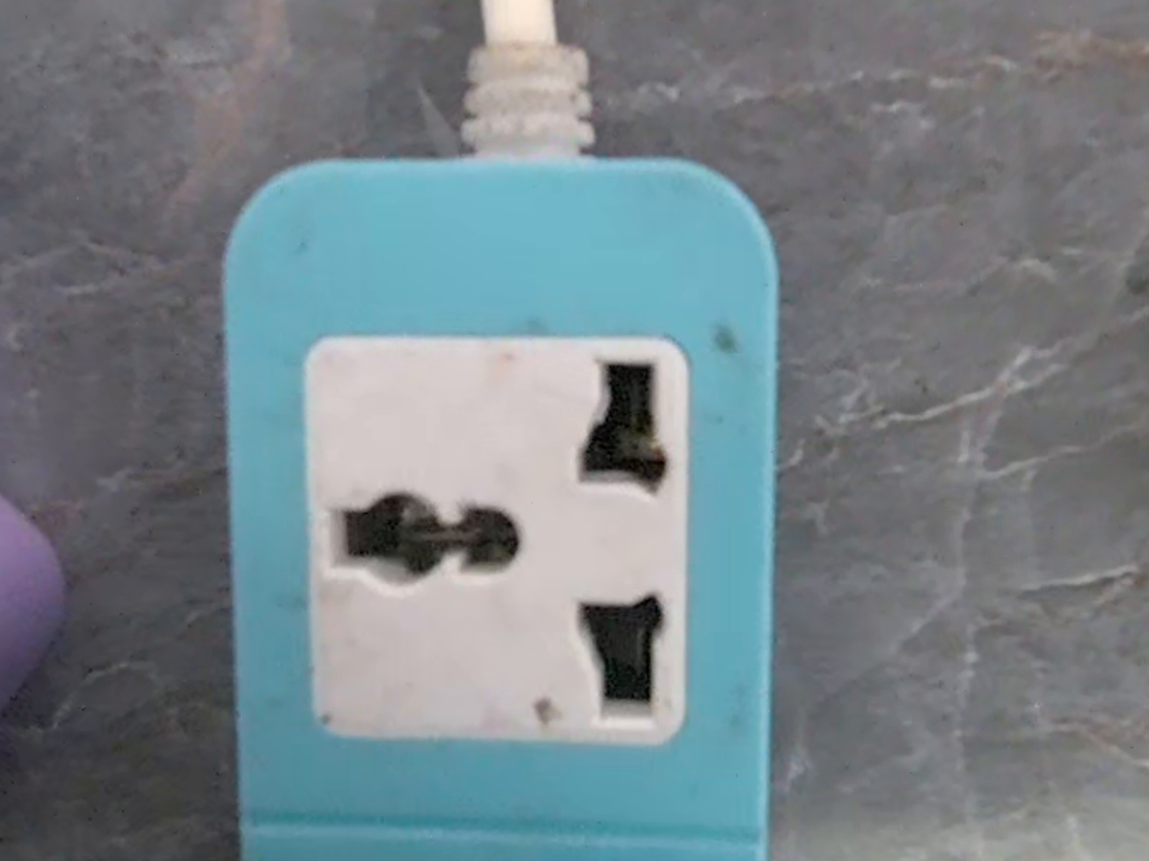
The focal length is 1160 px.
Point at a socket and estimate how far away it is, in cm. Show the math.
Position in the image: (494, 455)
Edge pixels: (497, 339), (497, 738)
Size in the image = 738 − 339 = 399 px
Physical size ≈ 3.3 cm
Distance from the camera = focal length × physical size ÷ size in the image = 1160 × 3.3 ÷ 399 = 9.6 cm
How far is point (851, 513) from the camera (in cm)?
13.0
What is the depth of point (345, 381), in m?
0.101
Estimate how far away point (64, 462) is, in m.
0.136
